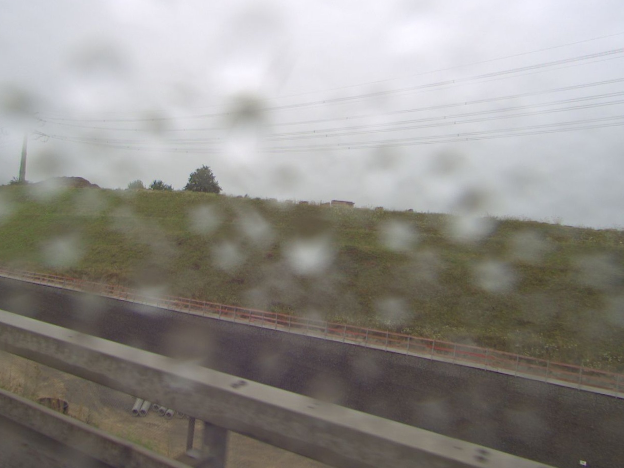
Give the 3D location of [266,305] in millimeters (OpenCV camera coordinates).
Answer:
(-4547, 6751, 48636)

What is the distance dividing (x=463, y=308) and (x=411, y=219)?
66.7ft

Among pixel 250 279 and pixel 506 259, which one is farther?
pixel 250 279

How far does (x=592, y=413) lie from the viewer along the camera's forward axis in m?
32.7

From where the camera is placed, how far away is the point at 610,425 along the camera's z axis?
32206 millimetres

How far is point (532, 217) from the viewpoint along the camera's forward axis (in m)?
57.1

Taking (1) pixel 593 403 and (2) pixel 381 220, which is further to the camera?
(2) pixel 381 220

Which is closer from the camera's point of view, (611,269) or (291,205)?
(611,269)

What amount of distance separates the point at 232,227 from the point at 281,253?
11986 millimetres

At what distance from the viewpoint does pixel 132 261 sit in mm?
63965

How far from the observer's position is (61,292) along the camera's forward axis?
59.8 metres

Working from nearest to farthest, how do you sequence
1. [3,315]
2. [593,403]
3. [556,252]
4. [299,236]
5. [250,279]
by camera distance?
[593,403] → [556,252] → [250,279] → [299,236] → [3,315]

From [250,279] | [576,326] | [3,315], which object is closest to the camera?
[576,326]

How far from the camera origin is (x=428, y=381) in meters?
37.2

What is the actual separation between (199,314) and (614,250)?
37555 millimetres

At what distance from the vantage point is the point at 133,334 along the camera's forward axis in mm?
51657

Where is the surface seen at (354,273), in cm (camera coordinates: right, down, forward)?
(421, 378, 5095)

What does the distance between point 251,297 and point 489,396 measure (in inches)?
955

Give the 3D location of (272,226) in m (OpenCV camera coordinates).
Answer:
(-5.11, -0.90, 64.16)

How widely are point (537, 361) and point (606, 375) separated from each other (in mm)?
4046

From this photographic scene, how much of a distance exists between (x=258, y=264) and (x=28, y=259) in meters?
41.5

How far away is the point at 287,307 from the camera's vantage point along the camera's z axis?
48018 mm

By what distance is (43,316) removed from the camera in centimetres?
6037
